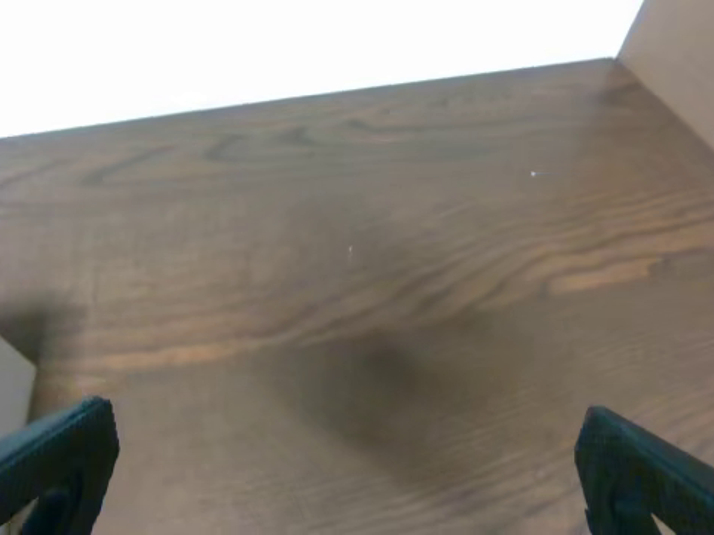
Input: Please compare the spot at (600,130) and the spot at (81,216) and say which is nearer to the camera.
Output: the spot at (81,216)
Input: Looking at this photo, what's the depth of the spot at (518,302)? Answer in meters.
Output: approximately 0.424 m
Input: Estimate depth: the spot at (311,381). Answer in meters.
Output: approximately 0.375 m
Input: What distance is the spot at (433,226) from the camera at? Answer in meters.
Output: approximately 0.477 m
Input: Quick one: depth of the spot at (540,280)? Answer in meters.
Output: approximately 0.439 m
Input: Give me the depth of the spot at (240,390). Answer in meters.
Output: approximately 0.368 m
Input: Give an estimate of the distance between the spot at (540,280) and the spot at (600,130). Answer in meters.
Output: approximately 0.254 m
